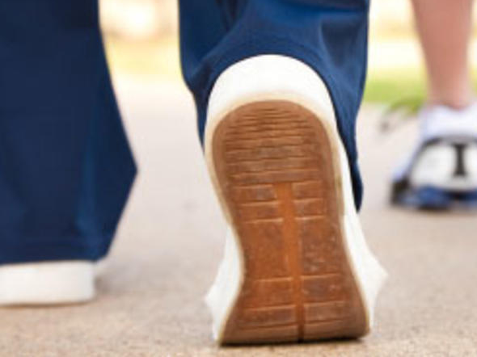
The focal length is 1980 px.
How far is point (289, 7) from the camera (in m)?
1.294
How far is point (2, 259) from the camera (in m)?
1.462
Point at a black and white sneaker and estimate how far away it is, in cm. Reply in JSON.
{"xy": [446, 161], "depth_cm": 192.3}
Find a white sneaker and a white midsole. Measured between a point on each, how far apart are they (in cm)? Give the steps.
White sneaker: at (285, 210), depth ≈ 127.3 cm
White midsole: at (316, 101), depth ≈ 125.9 cm
Difference across the image ≈ 7.3 cm
Depth difference = 127.3 − 125.9 = 1.4 cm
Distance = √(difference across the image² + depth difference²) = √(7.3² + 1.4²) = 7.4 cm
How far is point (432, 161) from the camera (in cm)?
193.1
